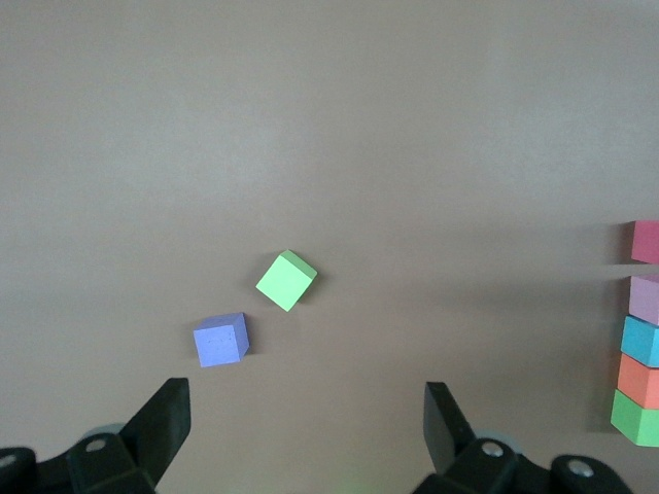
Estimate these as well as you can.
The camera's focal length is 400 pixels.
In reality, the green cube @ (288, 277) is 6.1 cm wide.
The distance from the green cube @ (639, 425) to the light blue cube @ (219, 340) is 64.0 cm.
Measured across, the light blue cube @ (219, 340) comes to 7.8 cm.
